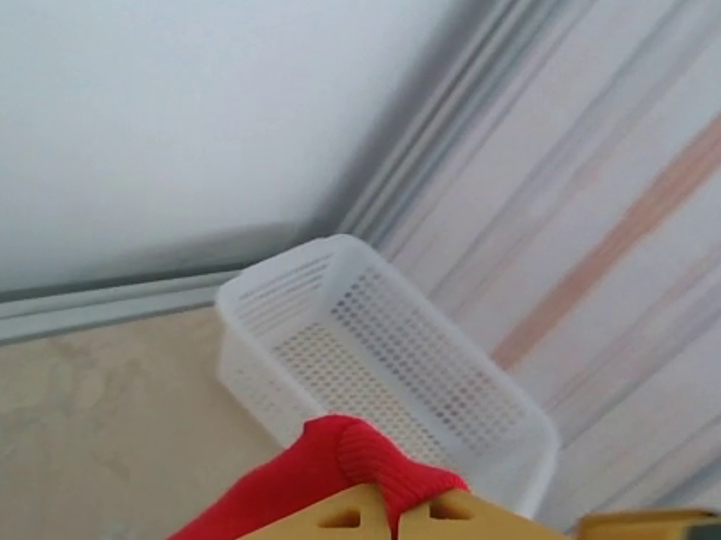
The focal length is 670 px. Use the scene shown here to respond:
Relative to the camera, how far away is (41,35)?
1.624 feet

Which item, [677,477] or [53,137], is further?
[677,477]

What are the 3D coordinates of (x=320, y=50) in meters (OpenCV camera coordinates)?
(-0.041, -0.227, 0.690)

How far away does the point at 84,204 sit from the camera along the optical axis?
2.136 ft

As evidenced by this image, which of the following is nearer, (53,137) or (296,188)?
(53,137)

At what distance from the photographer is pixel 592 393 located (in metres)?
0.72

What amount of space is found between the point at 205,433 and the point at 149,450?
0.188 ft

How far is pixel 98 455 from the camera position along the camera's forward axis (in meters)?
0.55

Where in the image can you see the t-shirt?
(351, 460)

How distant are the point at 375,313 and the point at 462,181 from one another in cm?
18.9

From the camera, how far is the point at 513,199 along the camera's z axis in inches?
29.85

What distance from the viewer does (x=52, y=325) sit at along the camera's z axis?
0.62 m

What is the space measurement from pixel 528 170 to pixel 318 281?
273 millimetres

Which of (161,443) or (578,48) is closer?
(161,443)

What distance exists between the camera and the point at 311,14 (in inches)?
25.32

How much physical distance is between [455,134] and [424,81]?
7.7 centimetres

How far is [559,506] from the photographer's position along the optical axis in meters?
0.76

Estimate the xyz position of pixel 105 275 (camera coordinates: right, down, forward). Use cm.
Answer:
(-28.4, 0.6, 75.2)
